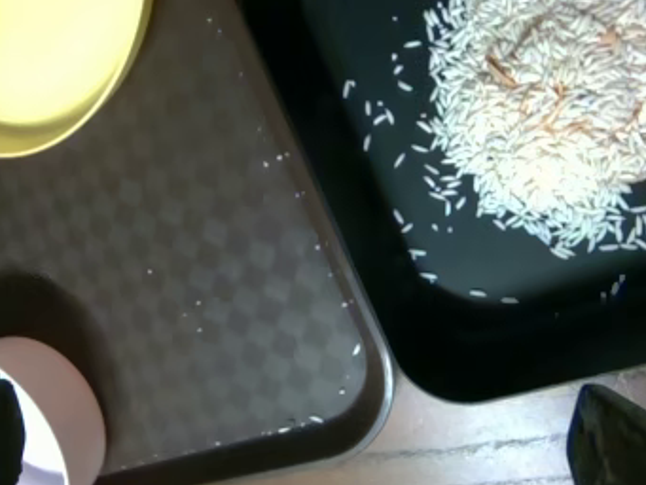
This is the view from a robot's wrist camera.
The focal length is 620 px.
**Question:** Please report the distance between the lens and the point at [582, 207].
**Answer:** Around 9.2 in.

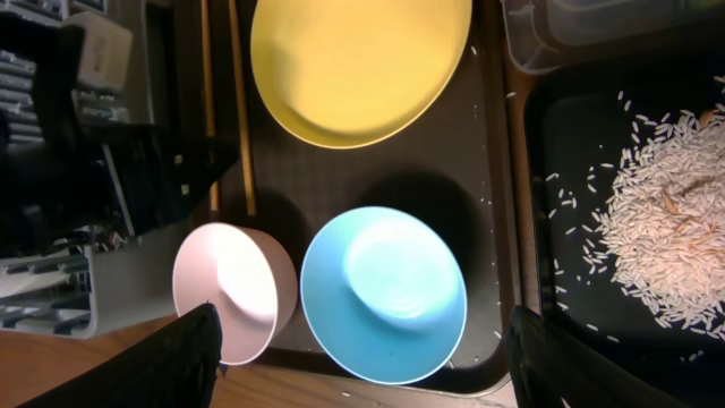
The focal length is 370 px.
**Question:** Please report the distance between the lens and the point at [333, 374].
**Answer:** Around 12.5 in.

